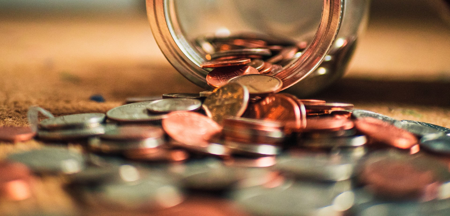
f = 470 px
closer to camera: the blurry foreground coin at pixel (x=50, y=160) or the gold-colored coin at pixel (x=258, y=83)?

blurry foreground coin

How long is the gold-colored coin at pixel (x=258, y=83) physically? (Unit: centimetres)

1.9

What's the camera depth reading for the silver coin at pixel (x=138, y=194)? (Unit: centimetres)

11.2

